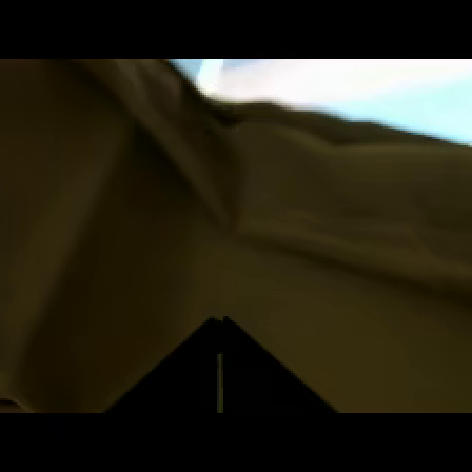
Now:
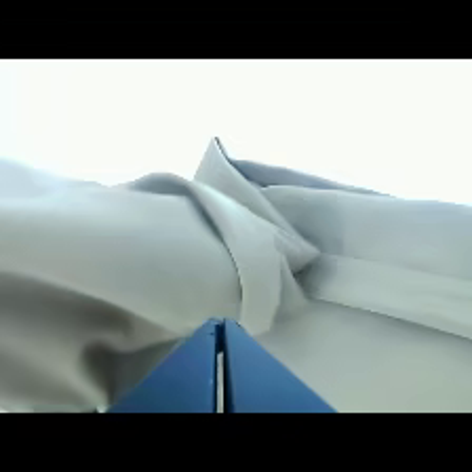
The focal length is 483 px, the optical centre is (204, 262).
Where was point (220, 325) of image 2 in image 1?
on the gripper
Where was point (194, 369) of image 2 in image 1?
on the gripper
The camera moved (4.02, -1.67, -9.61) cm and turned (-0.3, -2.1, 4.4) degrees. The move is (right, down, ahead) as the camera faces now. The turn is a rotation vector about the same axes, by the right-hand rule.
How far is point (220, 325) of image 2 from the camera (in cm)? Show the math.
Same point in image 1: it moves with the camera, so can't triangulate
Estimated depth ≈ 15.6 cm
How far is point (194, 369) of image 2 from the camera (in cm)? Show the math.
Same point in image 1: it moves with the camera, so can't triangulate
Estimated depth ≈ 12.2 cm
